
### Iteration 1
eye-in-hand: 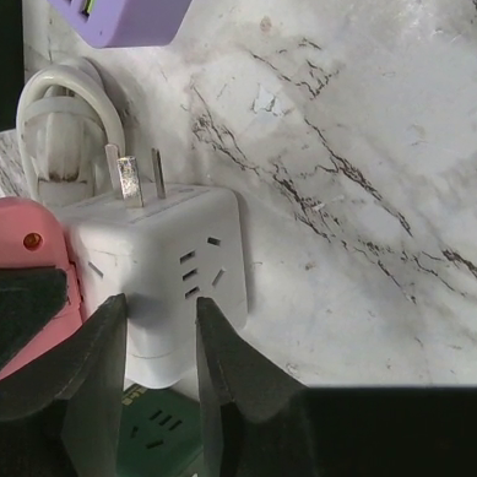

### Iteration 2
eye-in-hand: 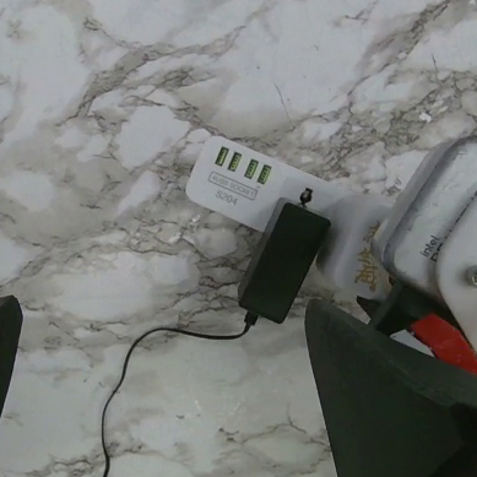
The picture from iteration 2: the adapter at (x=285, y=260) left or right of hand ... right
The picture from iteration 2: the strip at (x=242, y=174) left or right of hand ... right
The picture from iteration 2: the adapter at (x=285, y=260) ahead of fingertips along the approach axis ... 97 millimeters
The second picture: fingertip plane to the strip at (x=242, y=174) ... 173 millimeters
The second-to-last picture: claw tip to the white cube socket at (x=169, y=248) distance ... 19 millimeters
